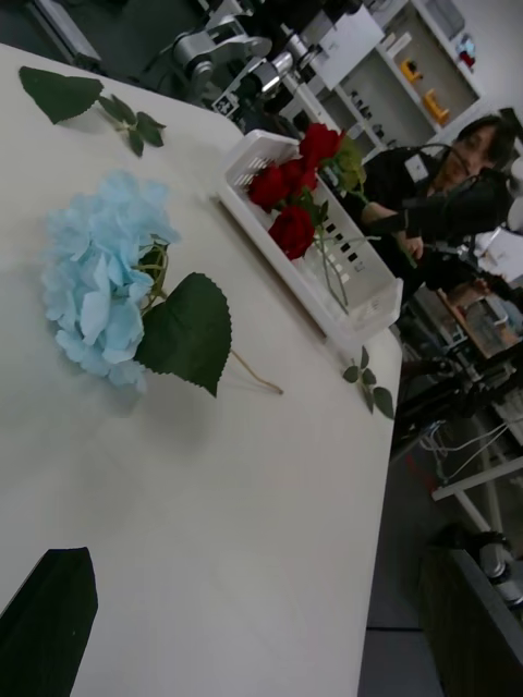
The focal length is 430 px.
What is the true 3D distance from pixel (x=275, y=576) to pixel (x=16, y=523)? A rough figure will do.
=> That's roughly 21 cm.
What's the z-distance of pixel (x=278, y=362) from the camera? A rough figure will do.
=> Depth: 56 cm.
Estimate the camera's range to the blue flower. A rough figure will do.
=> Maybe 28 cm.
